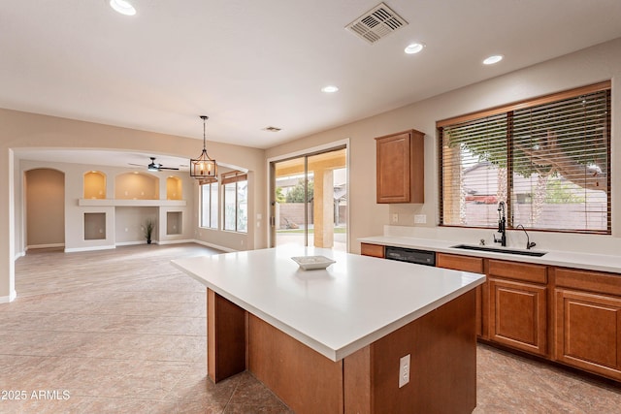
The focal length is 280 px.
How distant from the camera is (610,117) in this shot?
2.33 m

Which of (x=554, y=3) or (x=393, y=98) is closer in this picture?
(x=554, y=3)

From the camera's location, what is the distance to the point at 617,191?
89.2 inches

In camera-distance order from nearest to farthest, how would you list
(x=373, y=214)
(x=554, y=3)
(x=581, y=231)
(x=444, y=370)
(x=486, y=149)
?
(x=444, y=370)
(x=554, y=3)
(x=581, y=231)
(x=486, y=149)
(x=373, y=214)

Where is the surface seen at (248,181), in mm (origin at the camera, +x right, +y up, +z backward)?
(-1421, 582, -6531)

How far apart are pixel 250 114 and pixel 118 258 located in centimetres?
570

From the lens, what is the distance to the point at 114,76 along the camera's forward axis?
9.54 feet

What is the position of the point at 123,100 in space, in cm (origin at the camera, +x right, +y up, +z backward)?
(-234, 134, -354)

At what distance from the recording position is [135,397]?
196 centimetres

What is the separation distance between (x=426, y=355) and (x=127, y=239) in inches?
431

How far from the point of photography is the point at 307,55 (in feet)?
8.34

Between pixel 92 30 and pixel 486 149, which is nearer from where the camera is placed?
pixel 92 30

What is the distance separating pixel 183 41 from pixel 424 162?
2.86 m

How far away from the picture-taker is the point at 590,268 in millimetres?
1999

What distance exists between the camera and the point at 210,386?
2078 mm

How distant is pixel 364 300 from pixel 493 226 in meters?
2.48

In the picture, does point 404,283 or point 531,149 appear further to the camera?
point 531,149

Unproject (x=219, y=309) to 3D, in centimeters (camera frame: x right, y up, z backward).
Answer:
(-66, -75, -206)

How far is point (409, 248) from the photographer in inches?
120

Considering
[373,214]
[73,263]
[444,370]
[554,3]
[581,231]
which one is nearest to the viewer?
[444,370]

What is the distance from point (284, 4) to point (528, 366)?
3311mm

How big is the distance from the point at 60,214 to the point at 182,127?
24.6 feet

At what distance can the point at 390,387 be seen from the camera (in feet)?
3.70
